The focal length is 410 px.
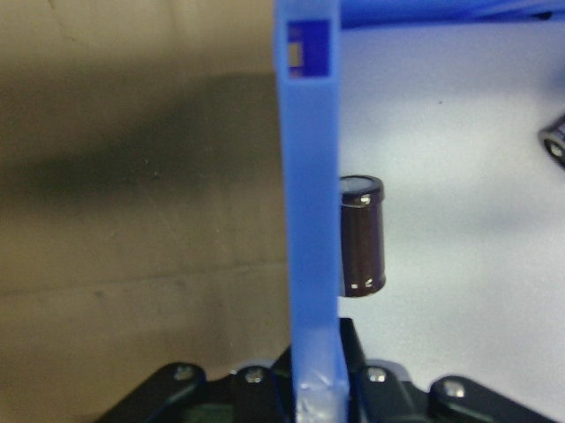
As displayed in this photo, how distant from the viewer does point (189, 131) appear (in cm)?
25.6

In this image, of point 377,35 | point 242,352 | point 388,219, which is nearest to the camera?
point 377,35

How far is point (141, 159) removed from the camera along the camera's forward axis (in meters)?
0.259

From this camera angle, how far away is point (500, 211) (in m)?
0.280

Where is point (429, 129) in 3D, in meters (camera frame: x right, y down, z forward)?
(0.091, -0.052, 0.259)

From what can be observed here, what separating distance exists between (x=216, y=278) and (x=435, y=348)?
17.4cm

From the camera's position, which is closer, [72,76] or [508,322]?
[72,76]

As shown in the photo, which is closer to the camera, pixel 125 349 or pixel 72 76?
pixel 72 76

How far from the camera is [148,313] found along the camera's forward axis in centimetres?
29.2

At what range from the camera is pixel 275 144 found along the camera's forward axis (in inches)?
10.28

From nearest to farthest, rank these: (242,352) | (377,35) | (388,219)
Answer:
(377,35), (388,219), (242,352)

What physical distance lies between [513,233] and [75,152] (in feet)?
0.974

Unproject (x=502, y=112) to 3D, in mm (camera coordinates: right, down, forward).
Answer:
(137, -63, 258)

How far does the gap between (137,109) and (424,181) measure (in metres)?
0.188

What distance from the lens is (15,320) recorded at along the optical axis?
0.284 metres

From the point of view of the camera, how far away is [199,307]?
294 millimetres

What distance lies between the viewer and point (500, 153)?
0.875ft

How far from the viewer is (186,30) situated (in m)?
0.239

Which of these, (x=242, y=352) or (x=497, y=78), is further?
(x=242, y=352)

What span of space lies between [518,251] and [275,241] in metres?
0.173

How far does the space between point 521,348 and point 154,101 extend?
1.065 feet

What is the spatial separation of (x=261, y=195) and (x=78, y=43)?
0.140 metres

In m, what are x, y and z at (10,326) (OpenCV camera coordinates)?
(-0.193, 0.081, 0.285)
